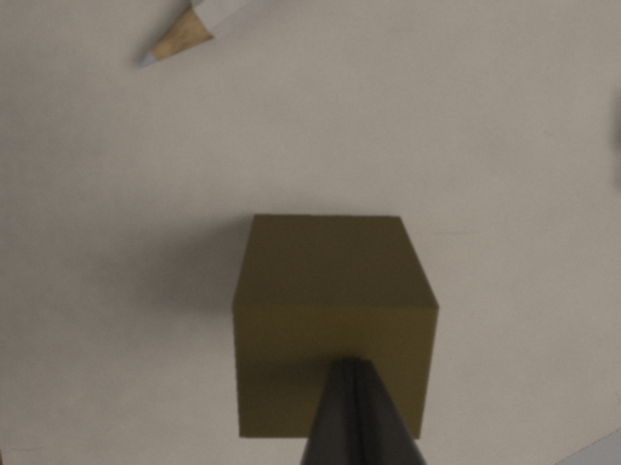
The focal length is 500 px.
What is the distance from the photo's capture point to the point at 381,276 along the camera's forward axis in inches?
4.52

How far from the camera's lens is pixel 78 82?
0.433 feet

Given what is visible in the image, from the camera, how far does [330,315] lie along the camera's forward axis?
104 mm

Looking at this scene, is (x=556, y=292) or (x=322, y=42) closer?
(x=322, y=42)

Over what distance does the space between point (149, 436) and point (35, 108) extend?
120 millimetres

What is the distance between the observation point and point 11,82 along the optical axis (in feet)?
0.43

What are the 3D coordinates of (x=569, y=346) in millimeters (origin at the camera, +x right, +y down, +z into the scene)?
(87, 38, 169)

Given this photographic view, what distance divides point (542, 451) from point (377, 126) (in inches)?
5.52

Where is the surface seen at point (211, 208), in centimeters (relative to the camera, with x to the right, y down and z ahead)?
(-2.9, -0.7, 14.7)

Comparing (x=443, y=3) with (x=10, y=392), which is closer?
(x=443, y=3)

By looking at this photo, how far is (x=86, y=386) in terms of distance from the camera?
17.4 cm

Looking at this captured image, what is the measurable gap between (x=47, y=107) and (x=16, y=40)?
0.057 feet

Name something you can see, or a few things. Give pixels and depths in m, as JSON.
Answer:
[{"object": "block", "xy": [326, 316], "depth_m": 0.104}]

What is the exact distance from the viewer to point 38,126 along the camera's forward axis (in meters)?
0.14

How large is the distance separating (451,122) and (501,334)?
7.4 centimetres

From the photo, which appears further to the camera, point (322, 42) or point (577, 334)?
point (577, 334)

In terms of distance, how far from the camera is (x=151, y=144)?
0.456 ft

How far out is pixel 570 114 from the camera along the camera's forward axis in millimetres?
136
